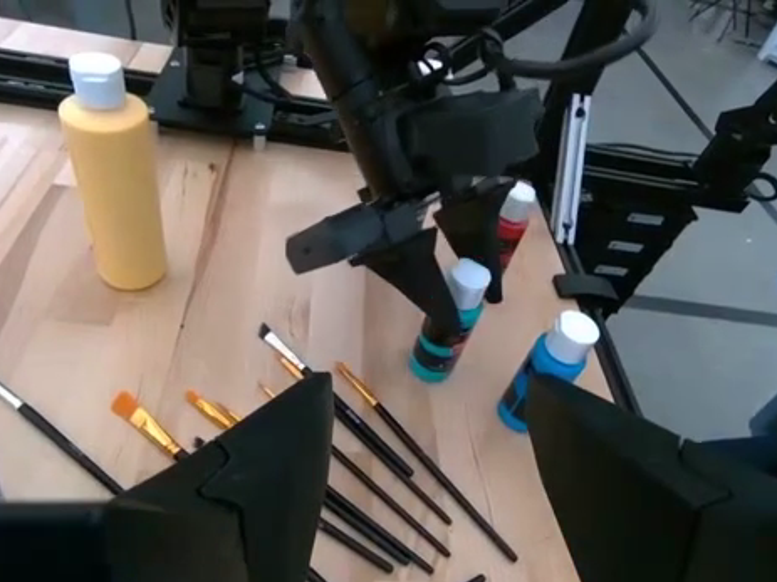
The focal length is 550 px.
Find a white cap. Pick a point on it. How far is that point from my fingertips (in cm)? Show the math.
Where the fingertips would meet: at (434, 401), depth ≈ 11.0 cm
White cap: at (98, 76), depth ≈ 30.1 cm
Forward = object depth - fingertip depth = 30.1 - 11.0 = 19.1 cm
Right of the fingertips ≈ -17.0 cm
Down from the fingertips ≈ -14.8 cm
Distance = sqrt(forward^2 + right^2 + down^2) = sqrt(19.1^2 + (-17.0)^2 + (-14.8)^2) = 29.5 cm
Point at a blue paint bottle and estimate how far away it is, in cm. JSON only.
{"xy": [440, 342], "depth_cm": 37.0}
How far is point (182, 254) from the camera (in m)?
0.441
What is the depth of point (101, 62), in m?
0.307
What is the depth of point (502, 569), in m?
0.320
